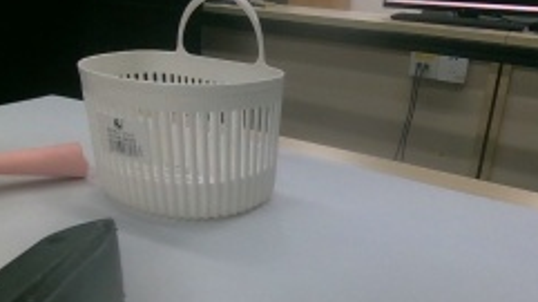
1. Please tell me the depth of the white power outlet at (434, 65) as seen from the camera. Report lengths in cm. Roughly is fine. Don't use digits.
one hundred forty-four centimetres
